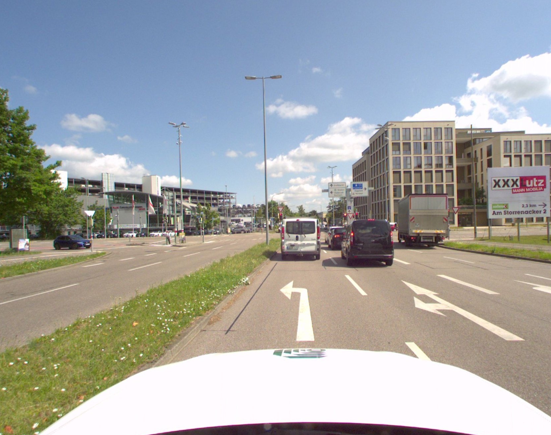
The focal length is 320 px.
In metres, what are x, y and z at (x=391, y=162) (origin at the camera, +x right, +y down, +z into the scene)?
(29.05, -13.29, 78.24)

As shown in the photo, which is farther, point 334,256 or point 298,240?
point 334,256

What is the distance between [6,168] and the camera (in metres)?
27.0

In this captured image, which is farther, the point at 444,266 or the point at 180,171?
the point at 180,171

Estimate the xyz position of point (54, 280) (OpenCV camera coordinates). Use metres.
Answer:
(-7.74, 2.21, 11.87)

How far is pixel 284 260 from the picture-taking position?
48.9 ft

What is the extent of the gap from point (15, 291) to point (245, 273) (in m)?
6.76

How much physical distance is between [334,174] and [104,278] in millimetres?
61919

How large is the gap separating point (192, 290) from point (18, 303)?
434 cm

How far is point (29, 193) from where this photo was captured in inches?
1189

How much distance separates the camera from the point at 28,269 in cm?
1405

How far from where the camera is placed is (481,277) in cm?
921

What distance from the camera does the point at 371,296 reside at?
6930mm

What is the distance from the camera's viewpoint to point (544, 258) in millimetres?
12594

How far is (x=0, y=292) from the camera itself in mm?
9750

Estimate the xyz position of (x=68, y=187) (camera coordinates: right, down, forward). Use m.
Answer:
(-44.60, -6.34, 73.40)

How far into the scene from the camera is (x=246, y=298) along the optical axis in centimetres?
699

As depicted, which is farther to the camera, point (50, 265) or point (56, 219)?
point (56, 219)

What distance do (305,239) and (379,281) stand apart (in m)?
6.15

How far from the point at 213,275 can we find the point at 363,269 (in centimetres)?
560

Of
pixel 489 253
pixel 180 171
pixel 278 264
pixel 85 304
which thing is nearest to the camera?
pixel 85 304

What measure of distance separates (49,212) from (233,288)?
234ft

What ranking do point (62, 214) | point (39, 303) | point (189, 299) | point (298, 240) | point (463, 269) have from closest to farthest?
point (189, 299), point (39, 303), point (463, 269), point (298, 240), point (62, 214)
